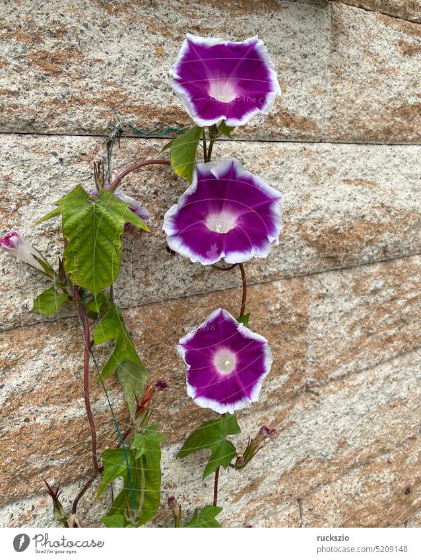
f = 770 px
### How far should the jaws open to grab the green leaf located at column 94, row 236? Use m. Answer in a sentence.
To fit around the green leaf located at column 94, row 236, the fingers should spread 0.078m.

### Measure longest side of the flower sepal located at column 254, row 446. Use m. Answer in a sentence.
The physical length of the flower sepal located at column 254, row 446 comes to roughly 0.047m.

### Compare the depth of the reddish stem located at column 86, row 376 and the flower sepal located at column 254, row 446; which is closer to the camera? Answer in a sentence.
Of the reddish stem located at column 86, row 376 and the flower sepal located at column 254, row 446, nearest the camera position is the reddish stem.

### Tell me how far into the scene the green leaf located at column 94, row 236 sits, measured from the camera. Use m. Answer in a sentence.
The camera's distance to the green leaf located at column 94, row 236 comes out to 0.560m.

### What gripper opening do I need for the reddish stem located at column 86, row 376? Use m. Answer in a sentence.
The breadth of the reddish stem located at column 86, row 376 is about 0.003m.

### Set the gripper width for the flower sepal located at column 254, row 446: how wide is it? Use m. Answer in a sentence.
The width across the flower sepal located at column 254, row 446 works out to 0.013m.

### In the real world, how wide is the purple morning glory flower located at column 224, row 215? Use m. Answer in a sentence.
For the purple morning glory flower located at column 224, row 215, the width is 0.097m.

### I'd like the distance from the camera to the purple morning glory flower located at column 224, row 215. Use m. Answer in a sentence.
Looking through the camera, the purple morning glory flower located at column 224, row 215 is about 0.622m away.

